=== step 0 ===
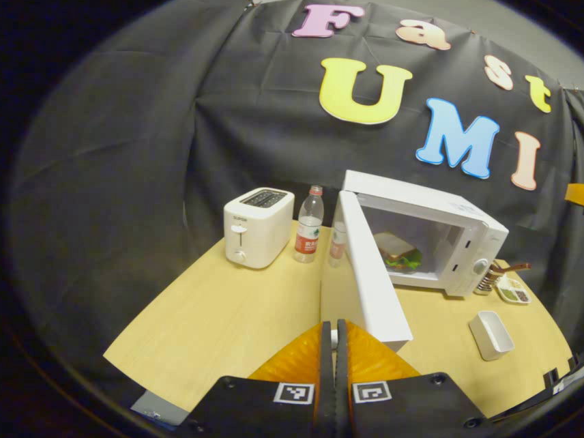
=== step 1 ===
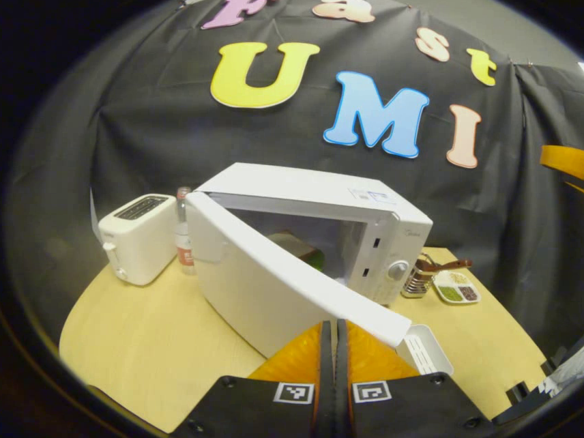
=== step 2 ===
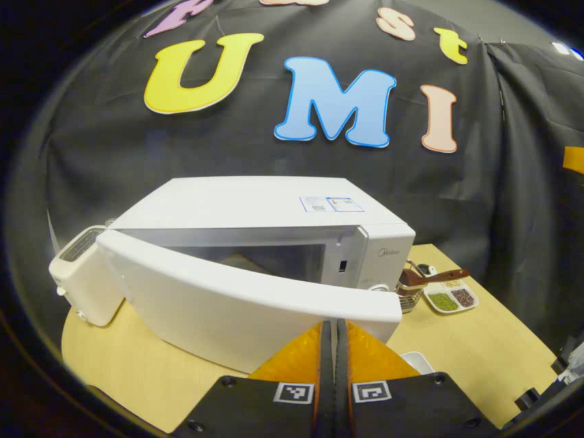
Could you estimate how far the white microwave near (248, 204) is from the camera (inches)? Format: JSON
{"estimate_in": 13.4}
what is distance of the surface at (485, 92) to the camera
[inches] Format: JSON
{"estimate_in": 20.3}
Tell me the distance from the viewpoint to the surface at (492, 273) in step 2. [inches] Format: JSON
{"estimate_in": 27.3}
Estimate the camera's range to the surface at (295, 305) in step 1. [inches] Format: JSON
{"estimate_in": 6.7}
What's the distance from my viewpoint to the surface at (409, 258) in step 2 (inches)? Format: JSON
{"estimate_in": 26.8}
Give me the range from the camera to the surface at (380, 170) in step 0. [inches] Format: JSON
{"estimate_in": 29.8}
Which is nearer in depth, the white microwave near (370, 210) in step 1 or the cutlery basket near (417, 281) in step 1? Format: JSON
{"estimate": "white microwave"}
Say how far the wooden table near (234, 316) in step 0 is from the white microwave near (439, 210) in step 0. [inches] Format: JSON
{"estimate_in": 21.0}
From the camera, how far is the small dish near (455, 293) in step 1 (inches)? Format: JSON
{"estimate_in": 19.9}
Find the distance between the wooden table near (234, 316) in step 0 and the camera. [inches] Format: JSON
{"estimate_in": 16.3}
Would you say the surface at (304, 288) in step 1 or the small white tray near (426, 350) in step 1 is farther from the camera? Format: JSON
{"estimate": "small white tray near (426, 350) in step 1"}
